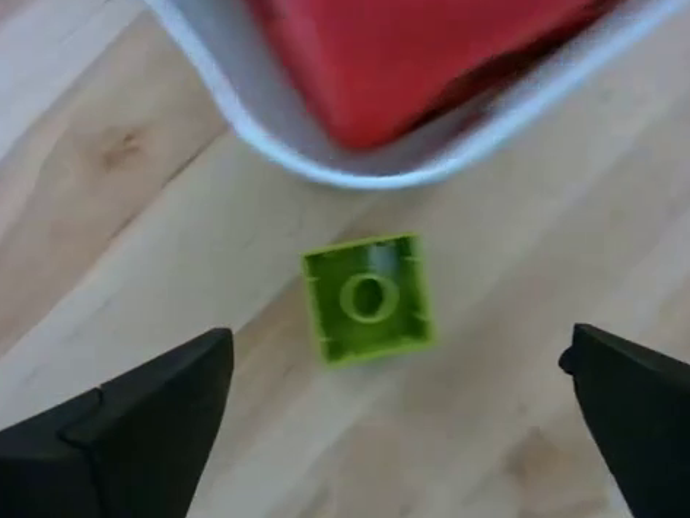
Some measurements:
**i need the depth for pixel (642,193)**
Approx. 153 mm

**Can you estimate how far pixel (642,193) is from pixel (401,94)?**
Approx. 118 mm

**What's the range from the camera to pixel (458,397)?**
Approx. 153 mm

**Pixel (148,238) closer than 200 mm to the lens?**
Yes

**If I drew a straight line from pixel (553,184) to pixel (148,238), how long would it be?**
Approx. 128 mm

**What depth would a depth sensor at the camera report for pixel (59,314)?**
Approx. 143 mm

